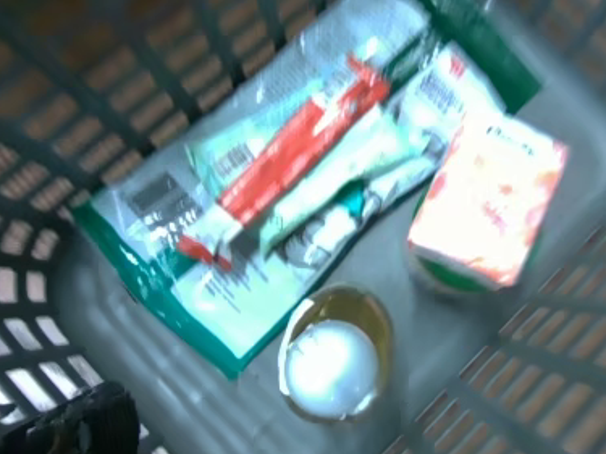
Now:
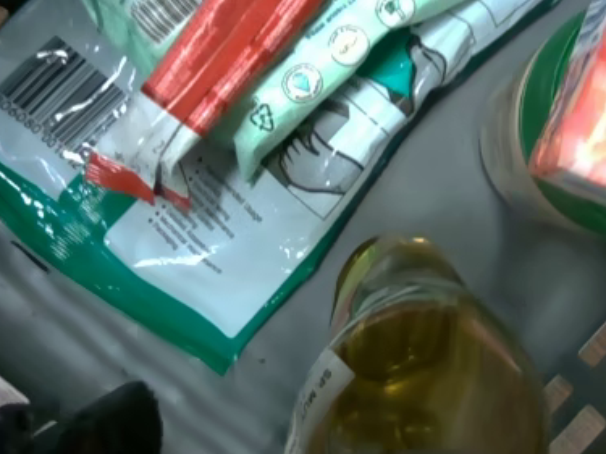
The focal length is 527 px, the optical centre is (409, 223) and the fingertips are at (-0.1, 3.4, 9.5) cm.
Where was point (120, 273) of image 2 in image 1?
[177, 310]
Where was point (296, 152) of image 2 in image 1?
[293, 243]
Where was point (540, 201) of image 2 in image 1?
[425, 271]
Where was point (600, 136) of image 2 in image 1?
[427, 229]
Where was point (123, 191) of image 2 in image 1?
[194, 256]
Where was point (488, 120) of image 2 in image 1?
[405, 232]
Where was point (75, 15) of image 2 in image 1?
[179, 162]
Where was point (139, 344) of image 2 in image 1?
[179, 359]
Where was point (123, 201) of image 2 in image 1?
[187, 266]
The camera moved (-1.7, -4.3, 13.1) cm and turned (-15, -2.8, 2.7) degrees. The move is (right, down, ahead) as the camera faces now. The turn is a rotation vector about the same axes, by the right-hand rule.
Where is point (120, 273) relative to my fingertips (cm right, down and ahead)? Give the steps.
In image 1: (177, 310)
Lens distortion: small
With the camera's turn undone = (177, 310) rotated by (15, 2.8, -2.7) degrees = (211, 181)
Parallax in y = 181 - 273 = -92 px
Pixels from centre = 181 - 223 = -42 px
Depth = (focal length * move down - pixels from centre * move ahead) / parallax = (527 * (-4.3) - (-42) * 13.1) / (-92) = (-2266.1 - (-550.2)) / (-92) = -1715.9 / (-92) = 18.7 cm
Right of the camera = (x - centre x) * depth / focal length = (120 - 409) * 18.7 / 527 = -10.3 cm
Down from the camera = (y - centre y) * depth / focal length = (273 - 223) * 18.7 / 527 = 1.8 cm
Offset = (right, down, depth) - fingertips = (-10.3, 1.8, 18.7) - (-0.1, 3.4, 9.5) = (-10.2, -1.6, 9.2) cm
If I closed now, would that point be between the fingertips? no
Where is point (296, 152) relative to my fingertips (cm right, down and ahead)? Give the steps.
In image 1: (293, 243)
Lens distortion: small
With the camera's turn undone = (293, 243) rotated by (15, 2.8, -2.7) degrees = (315, 109)
Parallax in y = 109 - 152 = -43 px
Pixels from centre = 109 - 223 = -114 px
Depth = (focal length * move down - pixels from centre * move ahead) / parallax = (527 * (-4.3) - (-114) * 13.1) / (-43) = (-2266.1 - (-1493.4)) / (-43) = -772.7 / (-43) = 18.0 cm
Right of the camera = (x - centre x) * depth / focal length = (296 - 409) * 18.0 / 527 = -3.9 cm
Down from the camera = (y - centre y) * depth / focal length = (152 - 223) * 18.0 / 527 = -2.4 cm
Offset = (right, down, depth) - fingertips = (-3.9, -2.4, 18.0) - (-0.1, 3.4, 9.5) = (-3.8, -5.8, 8.5) cm
If I closed now, would that point be between the fingertips? no
